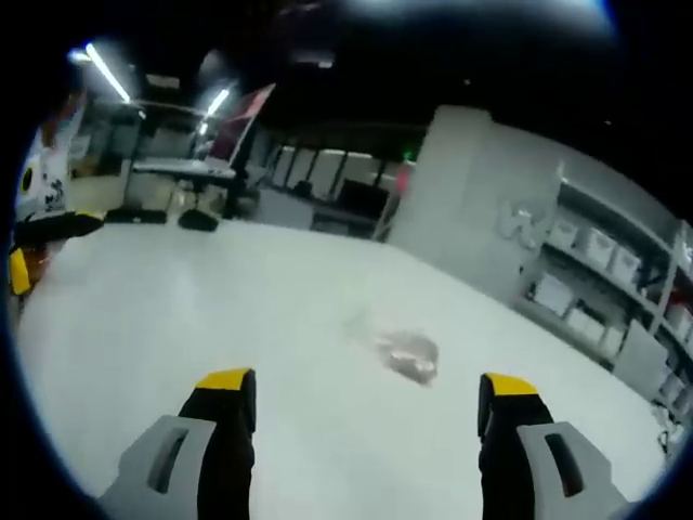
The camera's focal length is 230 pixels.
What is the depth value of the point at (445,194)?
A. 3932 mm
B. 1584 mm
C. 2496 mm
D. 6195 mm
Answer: C
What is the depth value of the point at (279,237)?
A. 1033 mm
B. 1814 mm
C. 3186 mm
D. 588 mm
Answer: D
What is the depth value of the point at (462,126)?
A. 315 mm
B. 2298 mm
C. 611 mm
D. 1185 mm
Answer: B
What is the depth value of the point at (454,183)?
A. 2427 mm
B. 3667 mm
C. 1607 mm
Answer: A
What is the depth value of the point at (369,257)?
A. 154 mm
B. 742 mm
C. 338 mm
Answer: B
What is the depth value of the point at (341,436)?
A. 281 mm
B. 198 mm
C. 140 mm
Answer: C
